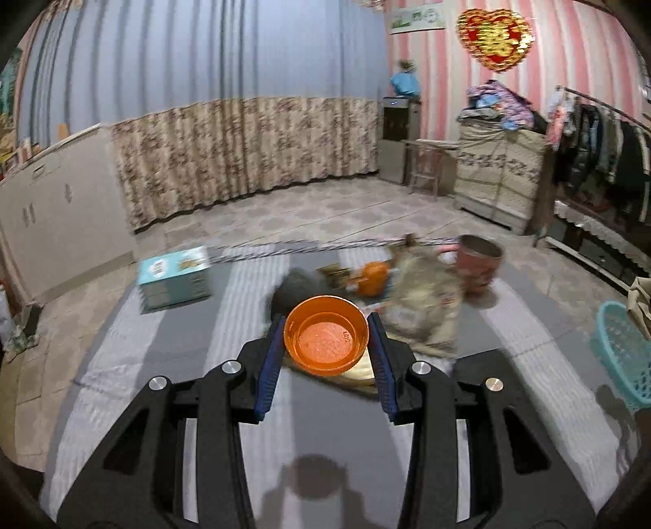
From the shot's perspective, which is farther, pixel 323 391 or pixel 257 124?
pixel 257 124

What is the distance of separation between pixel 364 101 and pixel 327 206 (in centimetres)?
150.7

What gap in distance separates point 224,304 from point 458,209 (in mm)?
2282

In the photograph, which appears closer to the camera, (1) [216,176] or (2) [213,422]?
(2) [213,422]

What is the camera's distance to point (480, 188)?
1805 mm

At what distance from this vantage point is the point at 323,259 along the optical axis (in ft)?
1.35

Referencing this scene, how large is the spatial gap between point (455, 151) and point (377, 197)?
988mm

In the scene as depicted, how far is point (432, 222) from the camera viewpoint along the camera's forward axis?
5.886 feet

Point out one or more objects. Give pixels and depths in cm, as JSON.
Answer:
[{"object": "red cylindrical tin", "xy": [478, 265], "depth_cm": 29.8}, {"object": "grey-and-white striped mat", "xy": [171, 346], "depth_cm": 24.7}, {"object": "round orange plastic lid", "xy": [325, 339], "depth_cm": 10.9}]

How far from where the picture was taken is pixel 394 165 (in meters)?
2.68

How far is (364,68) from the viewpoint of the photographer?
2260 mm

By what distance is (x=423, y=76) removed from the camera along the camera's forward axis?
2164 mm

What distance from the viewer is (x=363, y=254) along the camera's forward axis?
1.383 feet

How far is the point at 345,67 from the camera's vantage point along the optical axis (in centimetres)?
215.5

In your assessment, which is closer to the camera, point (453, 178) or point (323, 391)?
point (323, 391)

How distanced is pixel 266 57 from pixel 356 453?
2.60 meters

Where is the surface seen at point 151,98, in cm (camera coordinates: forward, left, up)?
(132.8, 138.0, 127.4)

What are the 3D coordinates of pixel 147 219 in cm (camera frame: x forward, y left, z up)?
(173.3, 152.0, 33.5)
